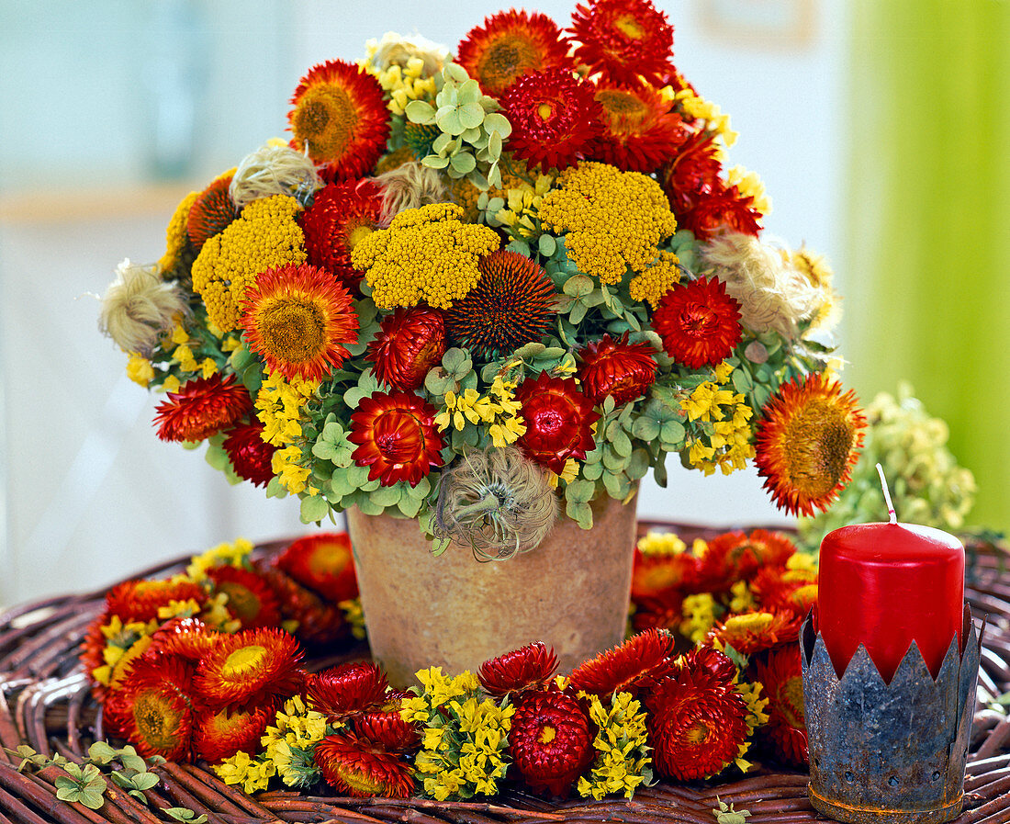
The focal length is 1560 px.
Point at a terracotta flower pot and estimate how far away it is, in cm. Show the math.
Location: (492, 593)
Endpoints: (363, 603), (629, 581)
Size in the image = sqrt((629 - 363)^2 + (603 - 581)^2) = 267 px
Actual size ≈ 12.7 cm
Depth = focal length * actual size / size in the image = 1560 * 12.7 / 267 = 74.2 cm
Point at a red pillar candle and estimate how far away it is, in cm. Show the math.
Location: (890, 592)
Endpoints: (819, 619), (962, 566)
Size in the image = sqrt((962 - 819)^2 + (619 - 566)^2) = 153 px
Actual size ≈ 6.2 cm
Depth = focal length * actual size / size in the image = 1560 * 6.2 / 153 = 63.2 cm
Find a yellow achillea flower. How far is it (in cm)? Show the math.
Location: (424, 257)
Endpoints: (355, 268), (498, 237)
Size in the image = sqrt((498 - 355)^2 + (268 - 237)^2) = 146 px
Actual size ≈ 6.3 cm
Depth = focal length * actual size / size in the image = 1560 * 6.3 / 146 = 67.3 cm
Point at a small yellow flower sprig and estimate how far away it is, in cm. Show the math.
Location: (458, 736)
Endpoints: (441, 667), (474, 795)
Size in the image = sqrt((474 - 441)^2 + (795 - 667)^2) = 132 px
Actual size ≈ 5.7 cm
Depth = focal length * actual size / size in the image = 1560 * 5.7 / 132 = 67.4 cm
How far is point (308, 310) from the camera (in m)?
0.662
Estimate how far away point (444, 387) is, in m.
0.670
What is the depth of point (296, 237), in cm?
69.5
